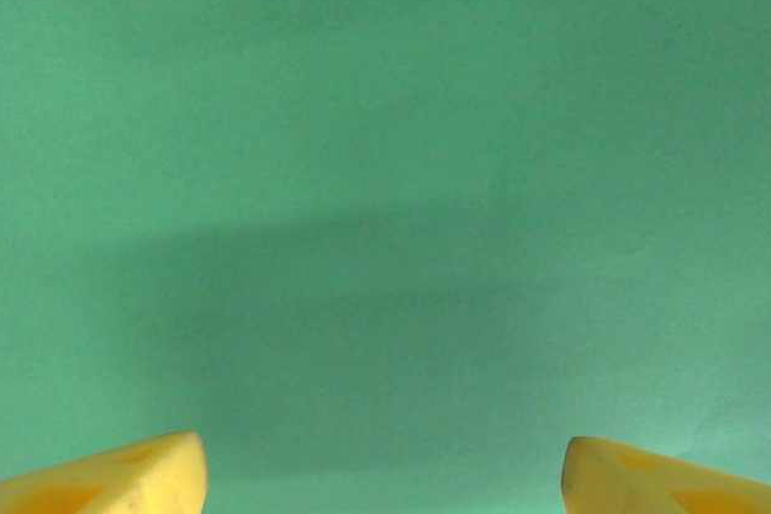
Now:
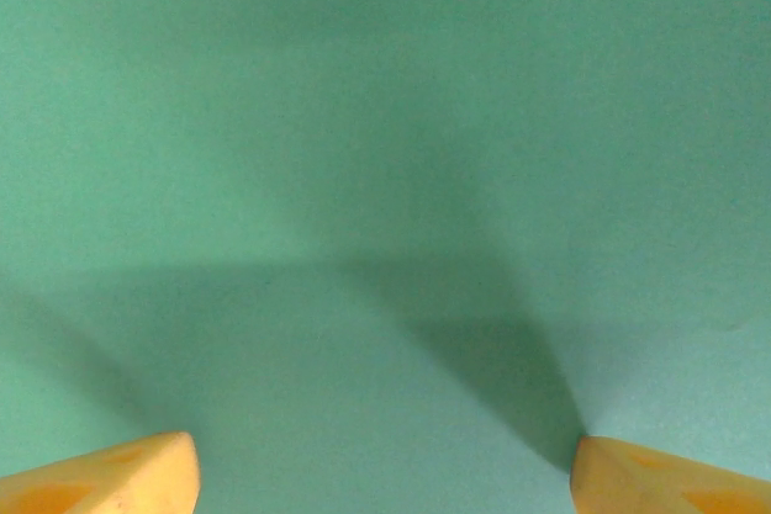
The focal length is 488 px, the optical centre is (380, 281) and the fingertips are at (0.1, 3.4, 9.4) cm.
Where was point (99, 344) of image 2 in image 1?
[118, 315]
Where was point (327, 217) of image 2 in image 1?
[309, 183]
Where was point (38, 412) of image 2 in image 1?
[66, 387]
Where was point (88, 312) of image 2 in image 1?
[106, 284]
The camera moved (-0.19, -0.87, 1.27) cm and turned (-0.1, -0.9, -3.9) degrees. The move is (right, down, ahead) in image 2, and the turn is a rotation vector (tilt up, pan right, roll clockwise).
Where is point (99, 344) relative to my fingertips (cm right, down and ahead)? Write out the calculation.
Same point in image 1: (118, 315)
Lens distortion: small
Without the rotation = (118, 315) rotated by (0.1, 0.9, 3.9) degrees = (126, 296)
Shift in y = 296 - 344 = -48 px
Pixels from centre = 296 - 281 = 15 px
Depth = (focal length * move down - pixels from centre * move ahead) / shift = (488 * (-0.87) - 15 * 1.27) / (-48) = (-424.56 - 19.05) / (-48) = -443.61 / (-48) = 9.2 cm
Right of the camera = (x - centre x) * depth / focal length = (99 - 380) * 9.2 / 488 = -5.3 cm
Down from the camera = (y - centre y) * depth / focal length = (344 - 281) * 9.2 / 488 = 1.2 cm
From the fingertips = (right, down, depth) - fingertips = (-5.3, 1.2, 9.2) - (0.1, 3.4, 9.4) = (-5.4, -2.2, -0.2) cm
Would closing now pinch that exact spot? no
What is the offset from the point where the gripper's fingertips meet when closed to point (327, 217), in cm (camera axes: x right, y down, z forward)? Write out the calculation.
Same point in image 1: (309, 183)
Lens distortion: small
Without the rotation = (309, 183) rotated by (0.1, 0.9, 3.9) degrees = (324, 178)
Shift in y = 178 - 217 = -39 px
Pixels from centre = 178 - 281 = -103 px
Depth = (focal length * move down - pixels from centre * move ahead) / shift = (488 * (-0.87) - (-103) * 1.27) / (-39) = (-424.56 - (-130.81)) / (-39) = -293.75 / (-39) = 7.5 cm
Right of the camera = (x - centre x) * depth / focal length = (327 - 380) * 7.5 / 488 = -0.8 cm
Down from the camera = (y - centre y) * depth / focal length = (217 - 281) * 7.5 / 488 = -1.0 cm
From the fingertips = (right, down, depth) - fingertips = (-0.8, -1.0, 7.5) - (0.1, 3.4, 9.4) = (-0.9, -4.4, -1.9) cm
Would closing now pinch that exact spot? no
